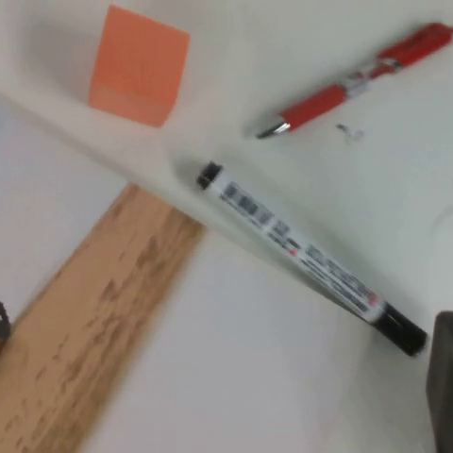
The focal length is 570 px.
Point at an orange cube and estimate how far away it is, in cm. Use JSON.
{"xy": [142, 54], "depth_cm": 23.7}
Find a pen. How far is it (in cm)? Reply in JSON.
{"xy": [433, 37], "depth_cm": 31.5}
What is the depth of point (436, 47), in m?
0.32
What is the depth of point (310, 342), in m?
0.28
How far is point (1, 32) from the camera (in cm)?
24.1
